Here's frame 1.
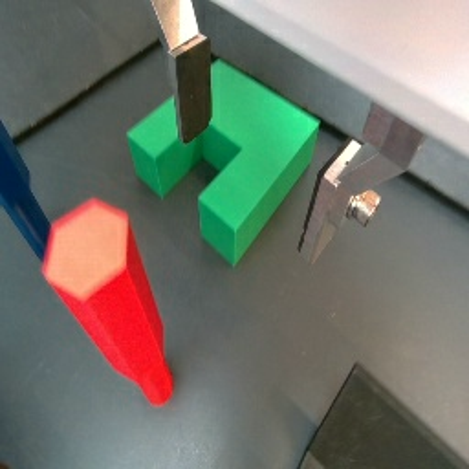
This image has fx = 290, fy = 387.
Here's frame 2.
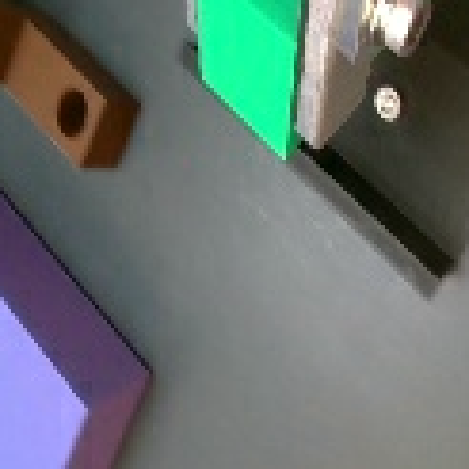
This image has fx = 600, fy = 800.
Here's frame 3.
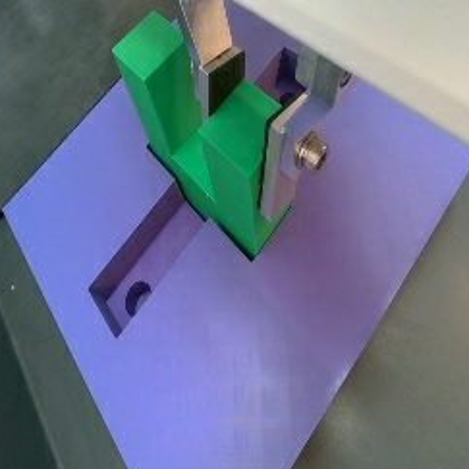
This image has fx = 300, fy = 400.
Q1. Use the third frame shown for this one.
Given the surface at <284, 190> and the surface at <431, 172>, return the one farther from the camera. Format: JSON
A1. {"answer": "surface at <431, 172>"}

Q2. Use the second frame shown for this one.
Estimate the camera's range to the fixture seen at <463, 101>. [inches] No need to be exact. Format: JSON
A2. {"answer_in": 9}

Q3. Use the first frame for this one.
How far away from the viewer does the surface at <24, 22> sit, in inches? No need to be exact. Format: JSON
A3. {"answer_in": 9}

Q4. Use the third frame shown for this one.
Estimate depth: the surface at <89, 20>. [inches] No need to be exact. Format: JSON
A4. {"answer_in": 12}

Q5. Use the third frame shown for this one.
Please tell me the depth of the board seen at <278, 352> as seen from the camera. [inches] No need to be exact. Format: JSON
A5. {"answer_in": 6}

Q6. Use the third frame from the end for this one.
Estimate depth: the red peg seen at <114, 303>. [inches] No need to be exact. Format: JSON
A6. {"answer_in": 3}

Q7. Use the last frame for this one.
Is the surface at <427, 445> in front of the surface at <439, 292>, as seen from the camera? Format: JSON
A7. {"answer": true}

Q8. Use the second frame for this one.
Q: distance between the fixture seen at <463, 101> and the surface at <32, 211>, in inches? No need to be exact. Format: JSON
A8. {"answer_in": 9}

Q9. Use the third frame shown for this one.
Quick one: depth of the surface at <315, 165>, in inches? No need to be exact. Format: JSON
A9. {"answer_in": 4}

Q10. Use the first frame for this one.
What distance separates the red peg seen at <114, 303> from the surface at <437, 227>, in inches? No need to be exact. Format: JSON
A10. {"answer_in": 9}

